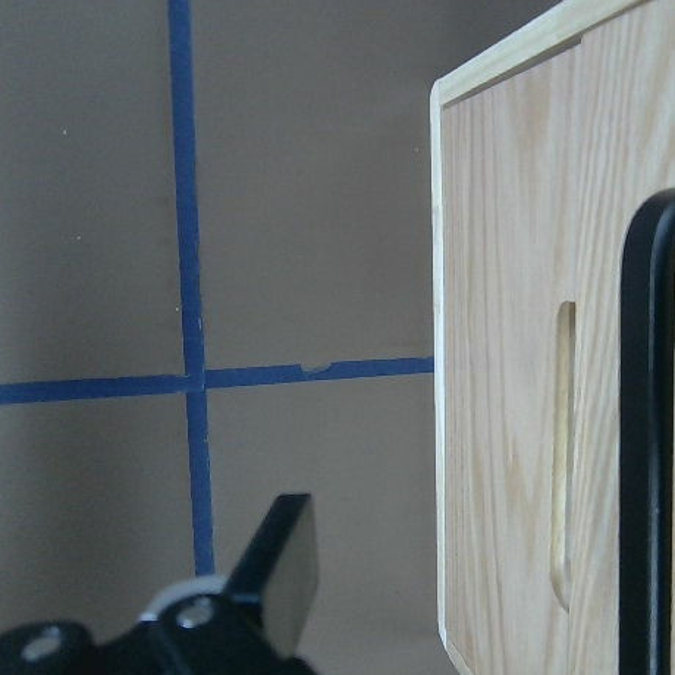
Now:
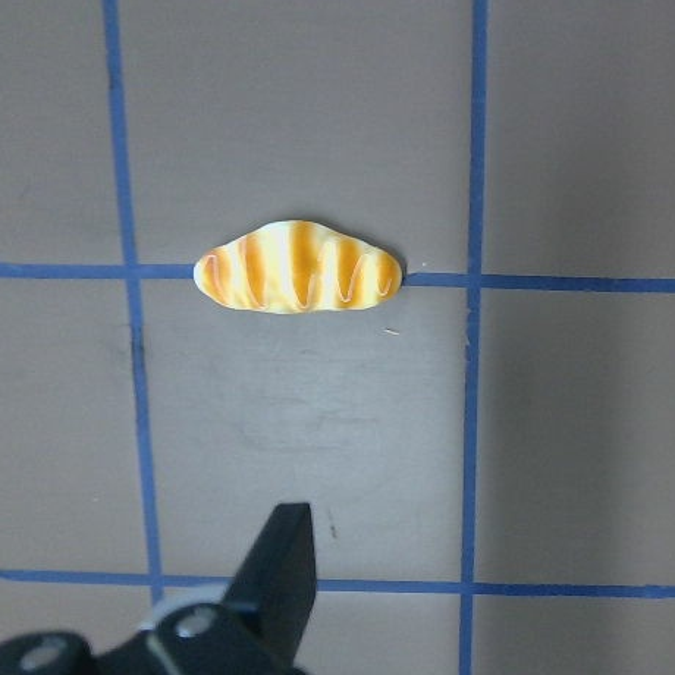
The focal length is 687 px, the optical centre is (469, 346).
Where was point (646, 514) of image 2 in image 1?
out of view
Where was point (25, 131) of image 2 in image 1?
out of view
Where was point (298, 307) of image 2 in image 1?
out of view
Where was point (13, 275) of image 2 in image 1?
out of view
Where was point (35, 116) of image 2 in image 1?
out of view
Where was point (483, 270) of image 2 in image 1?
out of view
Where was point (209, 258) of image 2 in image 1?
out of view
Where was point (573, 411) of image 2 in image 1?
out of view
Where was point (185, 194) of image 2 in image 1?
out of view
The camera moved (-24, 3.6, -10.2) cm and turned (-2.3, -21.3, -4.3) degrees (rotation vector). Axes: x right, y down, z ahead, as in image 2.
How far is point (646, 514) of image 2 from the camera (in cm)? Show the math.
Match in image 1: out of view, so can't triangulate
Depth by eye ~ 50.9 cm
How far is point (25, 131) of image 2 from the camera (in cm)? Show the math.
Match in image 1: out of view, so can't triangulate
Depth by eye ~ 44.5 cm
